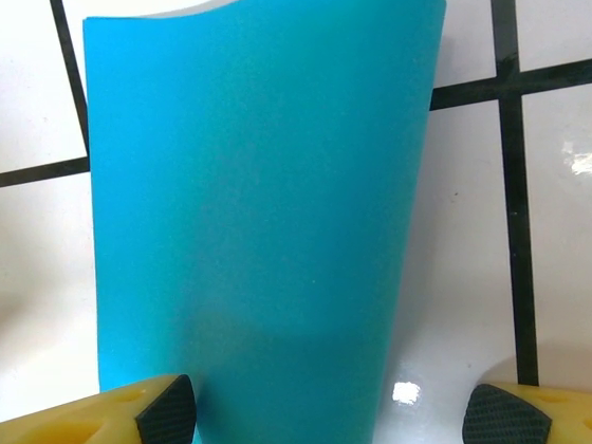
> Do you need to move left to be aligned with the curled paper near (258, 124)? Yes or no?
Yes.
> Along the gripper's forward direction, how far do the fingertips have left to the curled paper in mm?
14 mm.
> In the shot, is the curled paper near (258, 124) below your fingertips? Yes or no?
No.
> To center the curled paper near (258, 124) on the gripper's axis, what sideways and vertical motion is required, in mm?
Left: 16 mm, then up: 56 mm.
